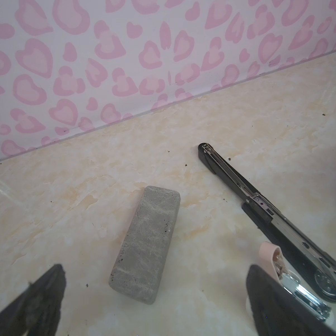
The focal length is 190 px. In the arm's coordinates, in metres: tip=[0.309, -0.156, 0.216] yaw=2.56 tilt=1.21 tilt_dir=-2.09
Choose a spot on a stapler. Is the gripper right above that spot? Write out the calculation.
Stapler: at (270, 221)
Spot straight below the gripper: (176, 322)
Gap right in the picture ≈ 0.152 m
Gap up in the picture ≈ 0.107 m
Picture right, in the arm's axes = (cos(yaw), sin(yaw)) = (cos(2.56), sin(2.56)) = (-0.836, 0.549)
Picture up, in the arm's axes = (-sin(yaw), cos(yaw)) = (-0.549, -0.836)
Move = gap right × picture right + gap up × picture up = 0.152 × (-0.836, 0.549) + 0.107 × (-0.549, -0.836) = (-0.186, -0.006) m
New position = tip + move = (0.309, -0.156) + (-0.186, -0.006) = (0.123, -0.162) m
Distance to move = √((-0.186)² + (-0.006)²) = 0.186 m
Lined up (within 0.02 m)? 0.186 ≥ 0.02, so no
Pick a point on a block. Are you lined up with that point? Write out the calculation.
Block: at (147, 241)
Spot straight below the gripper: (176, 322)
Gap right in the picture ≈ -0.034 m
Gap up in the picture ≈ 0.088 m
Picture right, in the arm's axes = (cos(yaw), sin(yaw)) = (cos(2.56), sin(2.56)) = (-0.836, 0.549)
Picture up, in the arm's axes = (-sin(yaw), cos(yaw)) = (-0.549, -0.836)
Move = gap right × picture right + gap up × picture up = -0.034 × (-0.836, 0.549) + 0.088 × (-0.549, -0.836) = (-0.020, -0.092) m
New position = tip + move = (0.309, -0.156) + (-0.020, -0.092) = (0.289, -0.248) m
Distance to move = √((-0.020)² + (-0.092)²) = 0.094 m
Lined up (within 0.02 m)? 0.094 ≥ 0.02, so no
